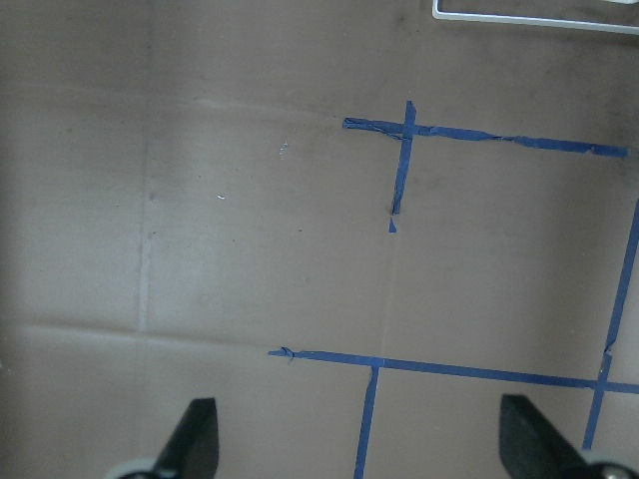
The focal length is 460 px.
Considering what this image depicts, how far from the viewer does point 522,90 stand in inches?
17.34

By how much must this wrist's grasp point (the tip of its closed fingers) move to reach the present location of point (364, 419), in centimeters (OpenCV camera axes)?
(3.5, 13.6, 33.9)

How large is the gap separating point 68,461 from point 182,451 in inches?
19.98

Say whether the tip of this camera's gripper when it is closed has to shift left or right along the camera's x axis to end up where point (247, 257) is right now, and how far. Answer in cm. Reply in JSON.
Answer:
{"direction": "left", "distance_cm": 8.7}

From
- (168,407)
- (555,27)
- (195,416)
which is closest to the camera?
(195,416)

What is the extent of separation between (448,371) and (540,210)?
0.190 metres

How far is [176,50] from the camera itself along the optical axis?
1.440ft

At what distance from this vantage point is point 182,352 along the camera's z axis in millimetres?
489

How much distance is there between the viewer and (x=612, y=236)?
1.516 ft

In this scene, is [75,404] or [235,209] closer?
[235,209]

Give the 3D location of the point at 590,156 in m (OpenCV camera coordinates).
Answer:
(0.261, -0.081, 0.450)

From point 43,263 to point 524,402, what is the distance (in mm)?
484

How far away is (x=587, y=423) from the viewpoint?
496mm

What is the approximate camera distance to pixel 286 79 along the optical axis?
1.450 feet

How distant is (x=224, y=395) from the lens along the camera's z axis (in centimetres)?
49.6

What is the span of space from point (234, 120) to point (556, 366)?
41.6 centimetres

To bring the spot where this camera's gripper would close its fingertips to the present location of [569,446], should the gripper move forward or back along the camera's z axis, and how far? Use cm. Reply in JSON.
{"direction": "back", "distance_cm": 4.6}

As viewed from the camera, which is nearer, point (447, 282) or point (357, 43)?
point (357, 43)

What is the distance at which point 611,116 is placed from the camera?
44.3 cm

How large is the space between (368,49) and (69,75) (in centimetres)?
28.7

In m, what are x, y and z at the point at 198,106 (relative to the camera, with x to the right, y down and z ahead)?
(-0.119, -0.128, 0.447)

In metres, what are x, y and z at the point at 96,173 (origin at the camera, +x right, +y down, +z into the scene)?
(-0.223, -0.066, 0.459)

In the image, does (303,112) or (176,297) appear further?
(176,297)

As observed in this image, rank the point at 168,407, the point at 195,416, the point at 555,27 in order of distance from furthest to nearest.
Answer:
the point at 168,407 → the point at 555,27 → the point at 195,416

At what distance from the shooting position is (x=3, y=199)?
46.5 cm

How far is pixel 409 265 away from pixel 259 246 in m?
0.154

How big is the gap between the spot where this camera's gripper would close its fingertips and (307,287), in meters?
0.317
